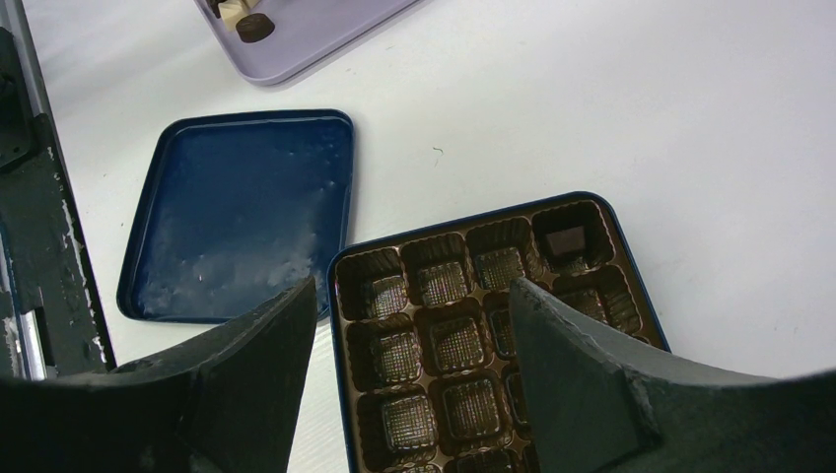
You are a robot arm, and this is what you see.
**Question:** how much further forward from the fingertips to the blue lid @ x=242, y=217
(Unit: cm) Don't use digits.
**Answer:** Sixteen centimetres

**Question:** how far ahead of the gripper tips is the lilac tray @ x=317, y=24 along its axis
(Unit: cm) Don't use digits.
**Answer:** Thirty-five centimetres

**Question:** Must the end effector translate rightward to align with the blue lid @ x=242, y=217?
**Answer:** No

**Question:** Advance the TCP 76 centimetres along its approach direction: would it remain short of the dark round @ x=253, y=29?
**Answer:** No

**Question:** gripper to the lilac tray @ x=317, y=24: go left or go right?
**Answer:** Left

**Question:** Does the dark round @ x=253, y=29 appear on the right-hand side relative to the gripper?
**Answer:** No

